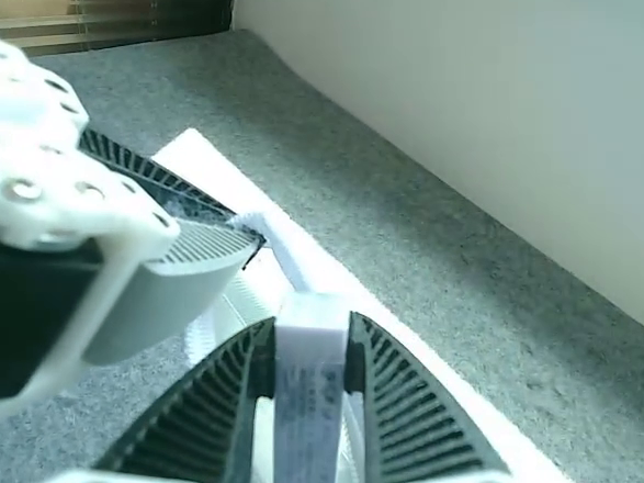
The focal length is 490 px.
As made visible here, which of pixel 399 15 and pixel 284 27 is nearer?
pixel 399 15

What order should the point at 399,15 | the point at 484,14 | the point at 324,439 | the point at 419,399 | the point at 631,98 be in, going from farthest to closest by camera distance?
the point at 399,15 > the point at 484,14 > the point at 631,98 > the point at 324,439 > the point at 419,399

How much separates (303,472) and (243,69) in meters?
0.59

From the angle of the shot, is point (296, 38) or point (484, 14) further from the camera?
point (296, 38)

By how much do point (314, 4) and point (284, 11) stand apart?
62 millimetres

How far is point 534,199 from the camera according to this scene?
494mm

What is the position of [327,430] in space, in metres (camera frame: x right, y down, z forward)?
(0.001, 0.048, 0.125)

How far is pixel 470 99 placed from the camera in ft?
1.66

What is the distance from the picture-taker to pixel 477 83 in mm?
492

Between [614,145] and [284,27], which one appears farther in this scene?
[284,27]

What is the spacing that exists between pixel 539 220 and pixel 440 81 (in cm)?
17.8

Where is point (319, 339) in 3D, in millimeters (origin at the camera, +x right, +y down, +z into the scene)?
(-1, 24, 119)

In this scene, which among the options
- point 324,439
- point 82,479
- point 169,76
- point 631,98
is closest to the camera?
point 82,479

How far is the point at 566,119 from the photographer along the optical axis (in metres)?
0.44

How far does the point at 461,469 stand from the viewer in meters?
0.08

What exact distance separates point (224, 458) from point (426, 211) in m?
0.45

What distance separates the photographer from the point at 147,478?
0.255 ft

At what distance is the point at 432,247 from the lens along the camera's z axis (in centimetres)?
47.6

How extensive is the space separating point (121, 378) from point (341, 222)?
23.9 centimetres

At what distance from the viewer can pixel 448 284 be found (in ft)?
1.47

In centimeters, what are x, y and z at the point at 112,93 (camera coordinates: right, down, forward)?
(-22.9, -16.2, 55.1)

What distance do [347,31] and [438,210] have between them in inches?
9.91

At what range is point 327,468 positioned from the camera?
0.13 m
